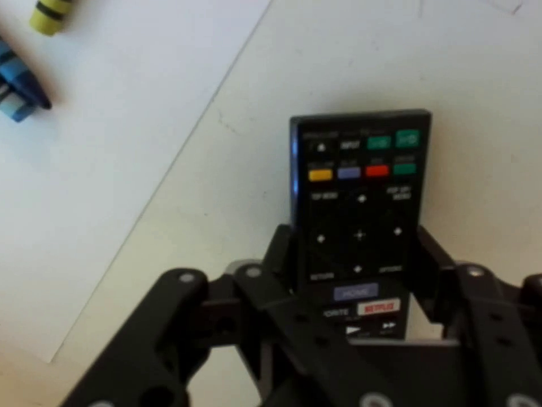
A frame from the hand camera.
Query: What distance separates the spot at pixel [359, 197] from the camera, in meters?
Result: It's roughly 0.140 m from the lens.
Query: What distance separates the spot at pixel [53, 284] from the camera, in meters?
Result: It's roughly 0.175 m from the lens.
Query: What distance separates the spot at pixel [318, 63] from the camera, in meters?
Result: It's roughly 0.139 m from the lens.
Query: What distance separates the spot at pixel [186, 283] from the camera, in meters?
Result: It's roughly 0.114 m from the lens.
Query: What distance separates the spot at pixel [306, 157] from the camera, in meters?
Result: It's roughly 0.133 m from the lens.
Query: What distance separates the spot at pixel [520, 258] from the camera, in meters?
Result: It's roughly 0.170 m from the lens.
